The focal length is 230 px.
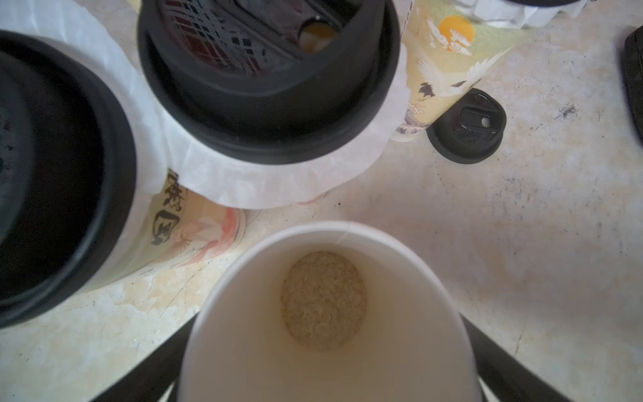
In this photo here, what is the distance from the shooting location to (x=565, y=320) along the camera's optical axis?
0.237m

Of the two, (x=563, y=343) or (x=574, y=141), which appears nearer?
(x=563, y=343)

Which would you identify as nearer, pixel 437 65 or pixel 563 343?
pixel 437 65

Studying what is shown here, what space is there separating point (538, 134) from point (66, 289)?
0.418 meters

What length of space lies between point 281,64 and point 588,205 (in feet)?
1.250

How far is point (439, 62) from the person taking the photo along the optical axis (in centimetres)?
15.1

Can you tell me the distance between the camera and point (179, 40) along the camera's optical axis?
0.064 meters

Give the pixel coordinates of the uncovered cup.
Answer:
(400, 278)

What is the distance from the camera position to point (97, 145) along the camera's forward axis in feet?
0.231

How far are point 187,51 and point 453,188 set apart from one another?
0.903ft

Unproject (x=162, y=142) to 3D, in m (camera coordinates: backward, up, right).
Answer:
(-0.083, 0.019, -0.060)

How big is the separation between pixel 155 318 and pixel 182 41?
0.836 ft

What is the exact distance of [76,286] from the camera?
7.4 cm

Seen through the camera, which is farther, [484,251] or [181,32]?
[484,251]

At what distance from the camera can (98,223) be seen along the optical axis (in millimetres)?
72

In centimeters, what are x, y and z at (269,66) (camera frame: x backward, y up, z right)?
(-6.6, 3.6, -1.6)

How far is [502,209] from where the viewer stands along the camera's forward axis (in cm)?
25.8

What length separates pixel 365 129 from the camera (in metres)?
0.084
